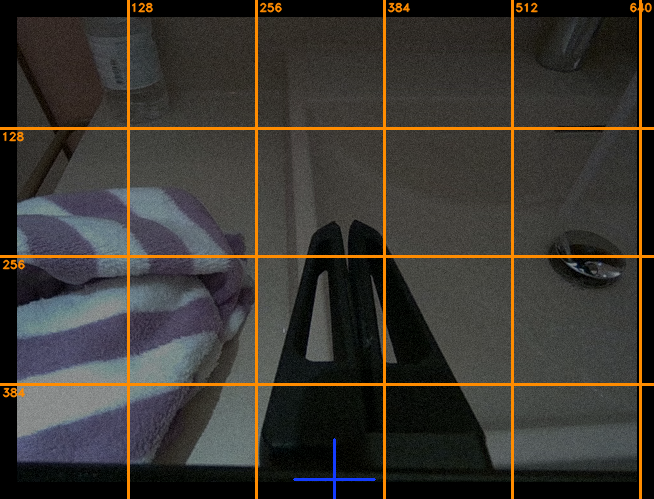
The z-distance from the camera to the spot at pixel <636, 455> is 22 cm.
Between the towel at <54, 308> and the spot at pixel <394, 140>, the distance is 35 cm.
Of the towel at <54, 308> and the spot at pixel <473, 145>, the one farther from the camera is the spot at pixel <473, 145>.
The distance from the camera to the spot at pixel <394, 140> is 44 cm.
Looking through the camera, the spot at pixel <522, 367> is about 35 cm away.
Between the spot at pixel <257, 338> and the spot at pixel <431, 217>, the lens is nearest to the spot at pixel <257, 338>.
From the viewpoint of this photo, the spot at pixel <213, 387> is 26 cm away.
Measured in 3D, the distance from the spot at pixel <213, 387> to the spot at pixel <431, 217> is 30 cm.
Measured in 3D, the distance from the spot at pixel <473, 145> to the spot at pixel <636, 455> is 32 cm.
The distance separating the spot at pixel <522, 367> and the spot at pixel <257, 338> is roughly 22 cm.
